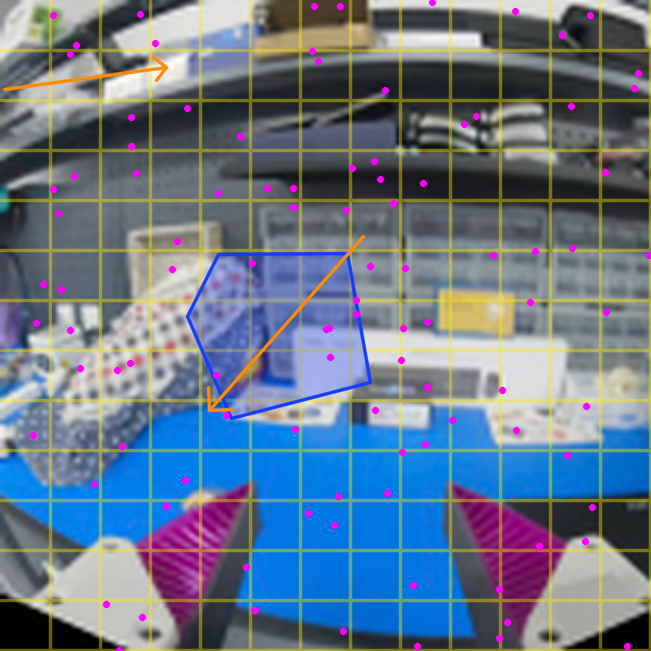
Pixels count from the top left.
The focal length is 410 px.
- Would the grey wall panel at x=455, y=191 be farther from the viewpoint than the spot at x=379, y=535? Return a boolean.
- true
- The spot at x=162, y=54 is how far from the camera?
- approx. 81.1 cm
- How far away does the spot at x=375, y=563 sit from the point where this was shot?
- approx. 40.4 cm
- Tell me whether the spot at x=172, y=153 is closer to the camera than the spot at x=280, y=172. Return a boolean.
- false
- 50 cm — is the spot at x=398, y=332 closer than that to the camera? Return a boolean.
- false
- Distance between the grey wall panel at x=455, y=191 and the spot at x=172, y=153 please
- approx. 76.5 cm
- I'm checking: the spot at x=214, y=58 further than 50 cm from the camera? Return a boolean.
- true
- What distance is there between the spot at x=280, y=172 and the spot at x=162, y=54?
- approx. 54.2 cm
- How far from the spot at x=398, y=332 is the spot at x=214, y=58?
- approx. 71.1 cm
